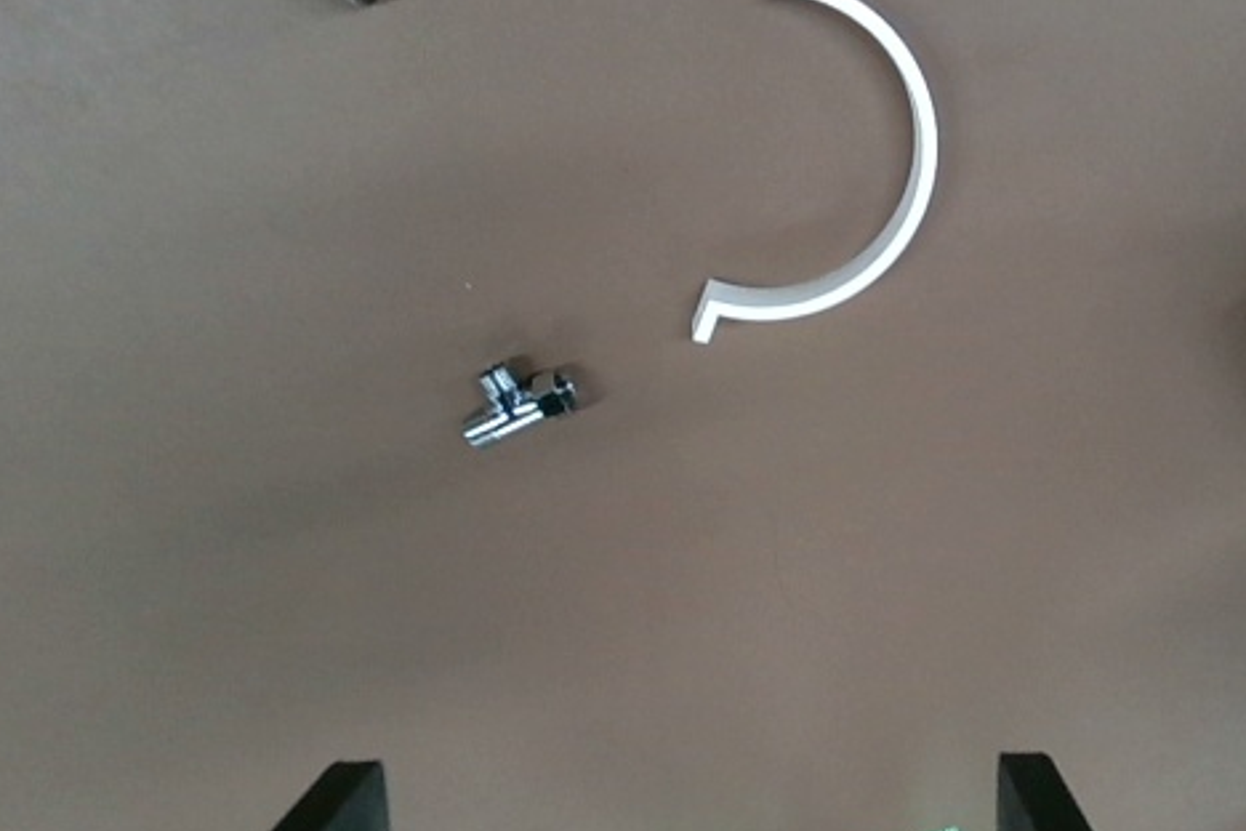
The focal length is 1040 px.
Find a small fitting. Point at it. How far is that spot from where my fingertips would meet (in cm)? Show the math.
Where the fingertips would meet: at (699, 779), depth ≈ 16.4 cm
Small fitting: at (517, 403), depth ≈ 52.7 cm
Ahead = object depth - fingertip depth = 52.7 - 16.4 = 36.3 cm
Right of the fingertips ≈ -11.6 cm
Down from the fingertips ≈ -5.5 cm
Total distance = √(ahead² + right² + down²) = √(36.3² + (-11.6)² + (-5.5)²) = 38.5 cm
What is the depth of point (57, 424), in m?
0.543
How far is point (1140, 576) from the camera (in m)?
0.597
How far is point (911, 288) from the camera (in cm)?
52.4
